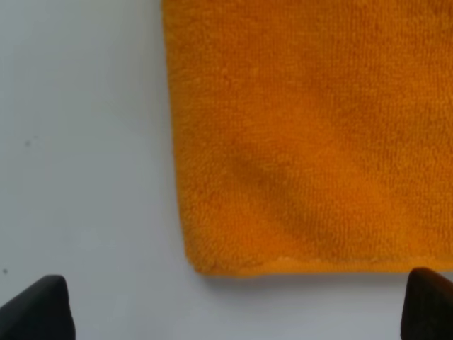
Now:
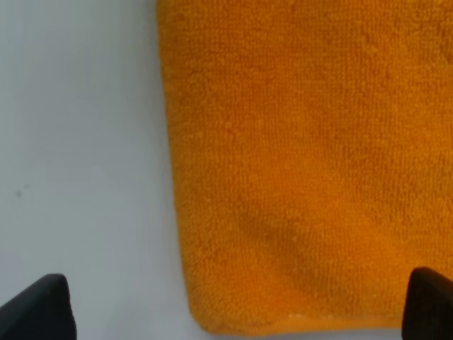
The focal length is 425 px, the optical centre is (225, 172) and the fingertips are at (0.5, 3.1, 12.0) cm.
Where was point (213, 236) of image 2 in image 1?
[208, 179]
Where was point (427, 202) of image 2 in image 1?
[414, 151]
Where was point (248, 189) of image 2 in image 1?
[242, 133]
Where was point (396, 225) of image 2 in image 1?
[383, 174]
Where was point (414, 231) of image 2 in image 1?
[400, 179]
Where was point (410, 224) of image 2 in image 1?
[397, 172]
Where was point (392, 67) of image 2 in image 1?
[381, 19]
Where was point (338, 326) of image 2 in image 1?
[325, 269]
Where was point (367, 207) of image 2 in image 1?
[356, 156]
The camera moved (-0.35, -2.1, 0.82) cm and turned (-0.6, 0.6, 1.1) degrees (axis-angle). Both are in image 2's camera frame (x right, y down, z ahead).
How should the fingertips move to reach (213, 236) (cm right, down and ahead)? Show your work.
In image 1: (208, 179)
Lens distortion: small
Without the rotation = (208, 179) rotated by (0.6, -0.6, -1.1) degrees = (204, 175)
Parallax in y = 175 - 236 = -61 px
Pixels from centre = 175 - 172 = 3 px
Depth = (focal length × move down - pixels from centre × move ahead) / parallax = (425 × (-2.1) - 3 × 0.82) / (-61) = (-892.5 - 2.46) / (-61) = -894.96 / (-61) = 14.7 cm
Right of the camera = (x - centre x) × depth / focal length = (213 - 225) × 14.7 / 425 = -0.4 cm
Down from the camera = (y - centre y) × depth / focal length = (236 - 172) × 14.7 / 425 = 2.2 cm
From the fingertips = (right, down, depth) - fingertips = (-0.4, 2.2, 14.7) - (0.5, 3.1, 12.0) = (-0.9, -0.9, 2.7) cm
Between the fingers? no
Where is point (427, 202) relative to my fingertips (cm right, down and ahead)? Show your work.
In image 1: (414, 151)
Lens distortion: small
Without the rotation = (414, 151) rotated by (0.6, -0.6, -1.1) degrees = (408, 143)
Parallax in y = 143 - 202 = -59 px
Pixels from centre = 143 - 172 = -29 px
Depth = (focal length × move down - pixels from centre × move ahead) / parallax = (425 × (-2.1) - (-29) × 0.82) / (-59) = (-892.5 - (-23.78)) / (-59) = -868.72 / (-59) = 14.7 cm
Right of the camera = (x - centre x) × depth / focal length = (427 - 225) × 14.7 / 425 = 7.0 cm
Down from the camera = (y - centre y) × depth / focal length = (202 - 172) × 14.7 / 425 = 1.0 cm
From the fingertips = (right, down, depth) - fingertips = (7.0, 1.0, 14.7) - (0.5, 3.1, 12.0) = (6.5, -2.1, 2.7) cm
Between the fingers? no
